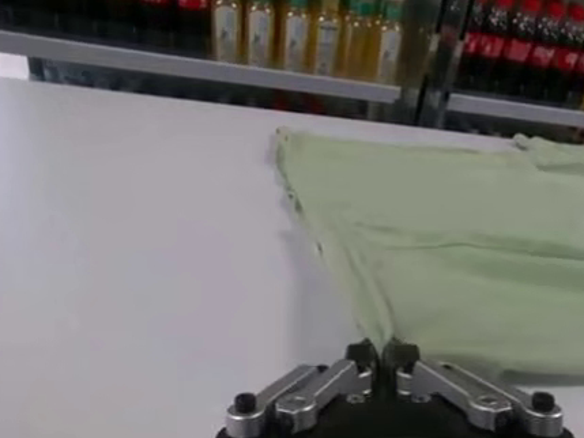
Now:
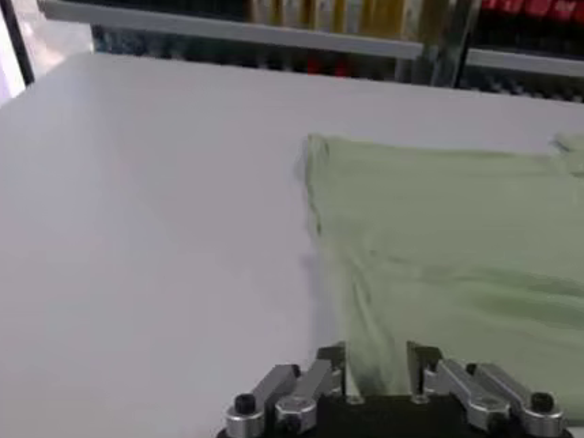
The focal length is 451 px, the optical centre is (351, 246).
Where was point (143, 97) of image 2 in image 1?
[64, 136]
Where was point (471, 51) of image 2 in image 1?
[452, 96]
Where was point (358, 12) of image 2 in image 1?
[332, 53]
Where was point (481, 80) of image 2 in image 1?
[458, 126]
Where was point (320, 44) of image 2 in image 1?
[289, 84]
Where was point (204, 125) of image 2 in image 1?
[148, 176]
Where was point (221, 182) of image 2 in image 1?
[168, 263]
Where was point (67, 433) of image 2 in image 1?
out of view
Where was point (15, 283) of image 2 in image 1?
out of view
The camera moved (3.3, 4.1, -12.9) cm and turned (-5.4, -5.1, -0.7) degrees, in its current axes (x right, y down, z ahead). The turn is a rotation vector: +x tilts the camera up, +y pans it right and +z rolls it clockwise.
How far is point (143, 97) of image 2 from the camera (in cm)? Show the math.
Same point in image 1: (64, 136)
Lens distortion: small
Without the rotation = (64, 136) rotated by (5.4, 5.1, 0.7) degrees = (112, 93)
Disparity in x = 112 - 143 = -31 px
Pixels from centre = 112 - 351 = -239 px
Depth = (focal length * move right - pixels from centre * move ahead) / disparity = (451 * 3.3 - (-239) * (-12.9)) / (-31) = (1488.3 - 3083.1) / (-31) = -1594.8 / (-31) = 51.4 cm
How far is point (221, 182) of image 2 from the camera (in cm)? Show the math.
Same point in image 1: (168, 263)
Lens distortion: small
Without the rotation = (168, 263) rotated by (5.4, 5.1, 0.7) degrees = (213, 219)
Disparity in y = 219 - 182 = 37 px
Pixels from centre = 219 - 246 = -27 px
Depth = (focal length * move down - pixels from centre * move ahead) / disparity = (451 * 4.1 - (-27) * (-12.9)) / 37 = (1849.1 - 348.3) / 37 = 1500.8 / 37 = 40.6 cm
